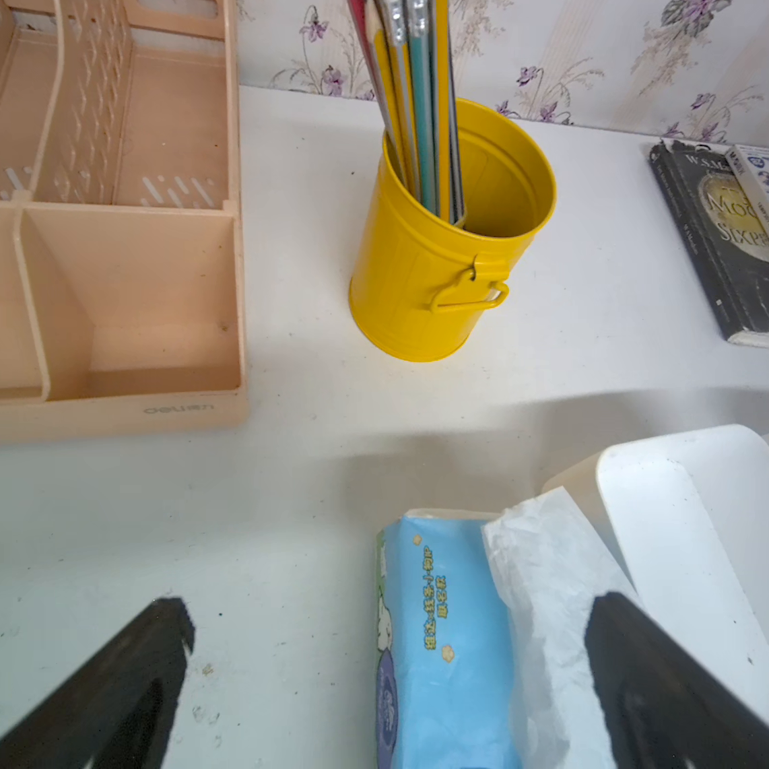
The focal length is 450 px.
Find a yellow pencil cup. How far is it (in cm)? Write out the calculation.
Location: (433, 271)
Opposite edges: (373, 195), (510, 269)
Size in pixels = √((510 − 373)² + (269 − 195)²) = 156 px
Real size ≈ 7.8 cm
Distance = focal length × real size ÷ size in pixels = 450 × 7.8 ÷ 156 = 22.5 cm
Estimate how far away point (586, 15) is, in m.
0.421
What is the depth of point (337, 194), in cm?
35.2
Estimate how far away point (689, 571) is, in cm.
27.9
